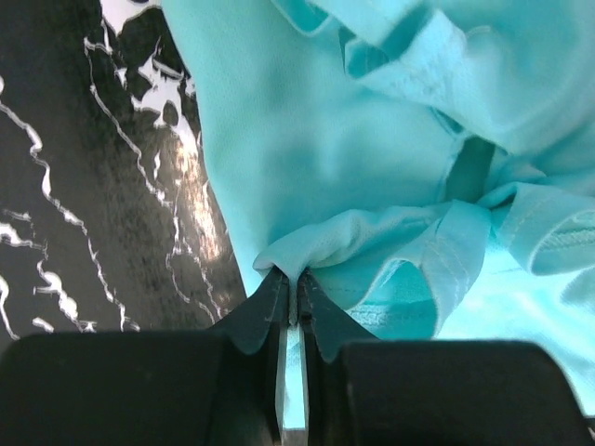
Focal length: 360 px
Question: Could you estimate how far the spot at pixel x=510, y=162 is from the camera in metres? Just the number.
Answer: 0.130

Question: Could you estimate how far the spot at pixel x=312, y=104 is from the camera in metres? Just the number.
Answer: 0.135

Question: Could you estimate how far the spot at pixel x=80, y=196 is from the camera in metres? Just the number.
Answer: 0.161

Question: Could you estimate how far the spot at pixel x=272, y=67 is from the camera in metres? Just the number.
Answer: 0.131

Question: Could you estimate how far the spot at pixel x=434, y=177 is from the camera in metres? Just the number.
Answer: 0.141

